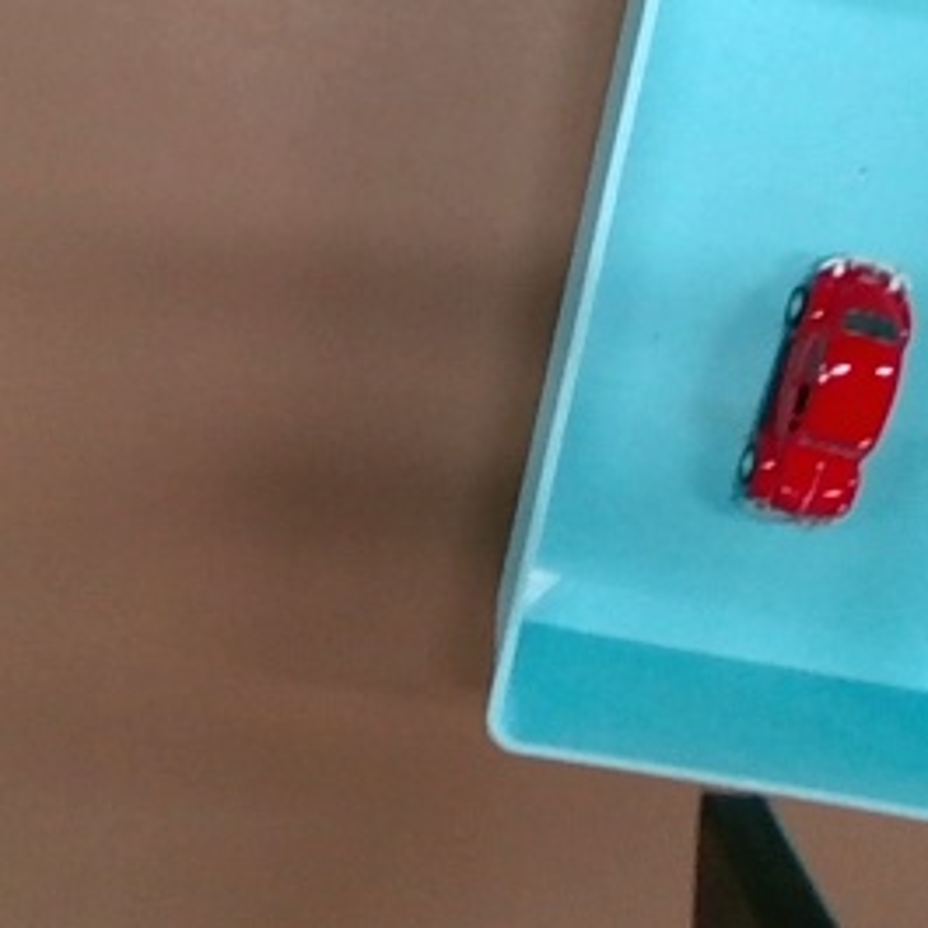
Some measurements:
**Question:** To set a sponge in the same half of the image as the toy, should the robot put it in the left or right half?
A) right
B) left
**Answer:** A

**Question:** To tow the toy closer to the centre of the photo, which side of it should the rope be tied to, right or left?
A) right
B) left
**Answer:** B

